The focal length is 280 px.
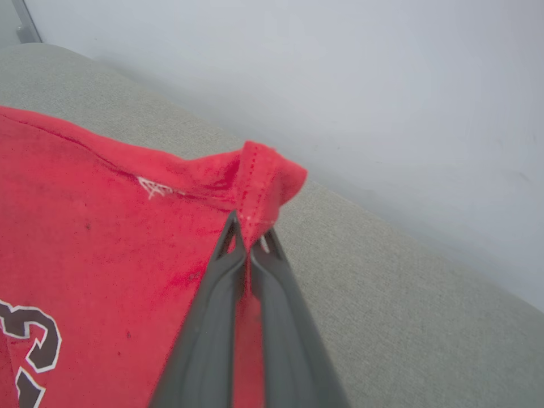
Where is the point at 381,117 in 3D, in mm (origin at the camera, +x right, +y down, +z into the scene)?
(163, -132, 430)

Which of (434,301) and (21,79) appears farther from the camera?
(21,79)

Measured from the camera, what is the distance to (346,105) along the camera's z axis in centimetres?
44.4

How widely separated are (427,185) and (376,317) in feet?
0.87

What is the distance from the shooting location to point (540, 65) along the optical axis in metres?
0.30

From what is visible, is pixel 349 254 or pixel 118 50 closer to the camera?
pixel 349 254

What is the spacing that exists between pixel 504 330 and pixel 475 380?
82mm

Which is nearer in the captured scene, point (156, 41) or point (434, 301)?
point (434, 301)

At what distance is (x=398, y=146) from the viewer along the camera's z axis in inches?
17.56

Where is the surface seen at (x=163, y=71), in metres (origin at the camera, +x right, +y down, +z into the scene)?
(-0.247, -0.302, 0.600)

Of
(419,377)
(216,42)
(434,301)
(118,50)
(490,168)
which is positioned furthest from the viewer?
(118,50)

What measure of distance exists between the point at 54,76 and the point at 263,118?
388 mm

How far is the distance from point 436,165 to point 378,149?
0.281 feet

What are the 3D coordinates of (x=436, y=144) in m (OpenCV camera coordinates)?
(0.236, -0.087, 0.416)

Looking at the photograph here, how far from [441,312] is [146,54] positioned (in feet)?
2.33

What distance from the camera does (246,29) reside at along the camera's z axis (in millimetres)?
442

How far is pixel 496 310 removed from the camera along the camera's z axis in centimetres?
33.8

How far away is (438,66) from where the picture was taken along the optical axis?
13.87 inches

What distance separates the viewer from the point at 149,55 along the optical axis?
1.928 feet

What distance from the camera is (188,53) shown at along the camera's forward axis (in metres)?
0.53

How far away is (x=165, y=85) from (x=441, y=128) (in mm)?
563

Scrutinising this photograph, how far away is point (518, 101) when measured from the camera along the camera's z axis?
0.34 metres

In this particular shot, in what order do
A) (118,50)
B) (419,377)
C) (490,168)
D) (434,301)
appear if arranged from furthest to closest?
(118,50), (490,168), (434,301), (419,377)
